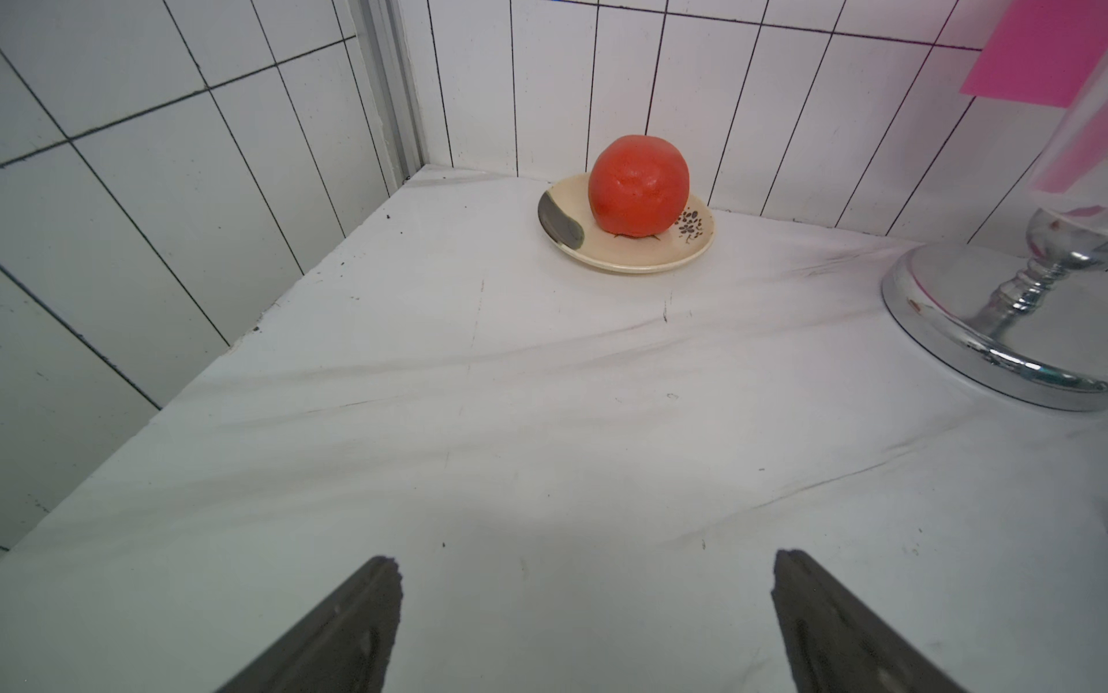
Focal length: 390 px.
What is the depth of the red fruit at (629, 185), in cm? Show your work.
Physical span ≈ 8.4 cm
Endpoints: (588, 183), (689, 189)
Apparent span = √((689 − 588)² + (189 − 183)²) = 101 px
Distance from the camera = focal length × physical span / apparent span = 390 × 8.4 / 101 = 32.4 cm
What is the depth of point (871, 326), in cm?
29.0
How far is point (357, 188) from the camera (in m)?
0.38
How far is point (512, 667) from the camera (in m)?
0.14
